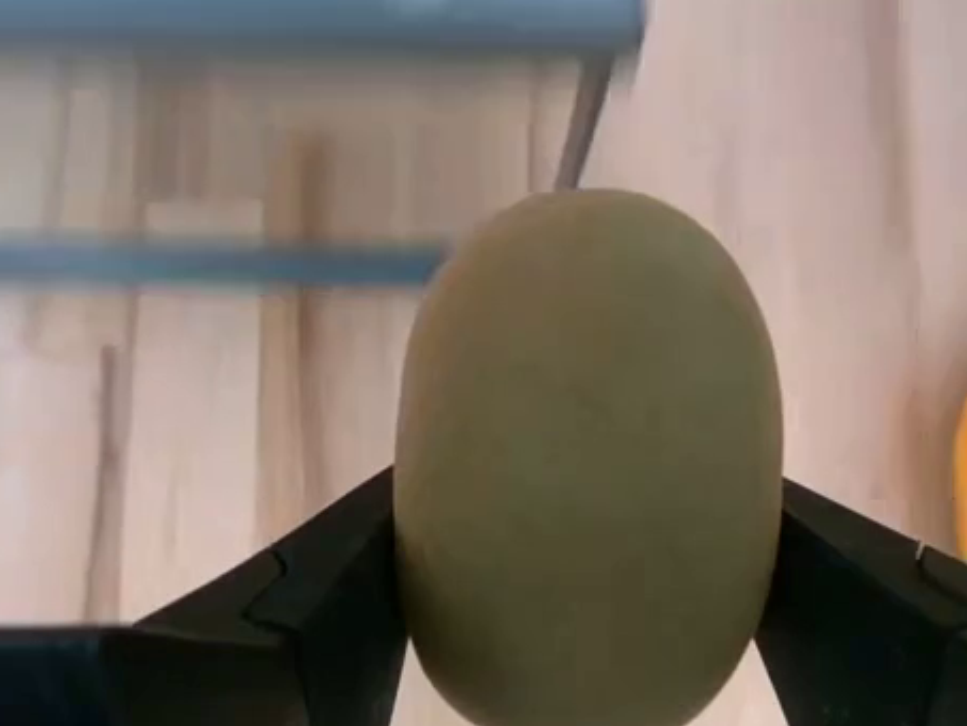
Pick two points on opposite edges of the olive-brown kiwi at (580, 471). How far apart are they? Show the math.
Actual size ≈ 4.4 cm
Edges: (395, 471), (780, 471)
Apparent size = 780 - 395 = 385 px
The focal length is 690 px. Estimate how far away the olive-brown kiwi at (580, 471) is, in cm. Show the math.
Depth = focal length × actual size / apparent size = 690 × 4.4 / 385 = 7.9 cm
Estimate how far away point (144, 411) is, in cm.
23.2
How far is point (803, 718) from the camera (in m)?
0.083
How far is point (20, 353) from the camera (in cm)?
23.2
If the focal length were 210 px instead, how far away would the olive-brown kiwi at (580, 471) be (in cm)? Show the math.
Depth = focal length × actual size / apparent size = 210 × 4.4 / 385 = 2.4 cm
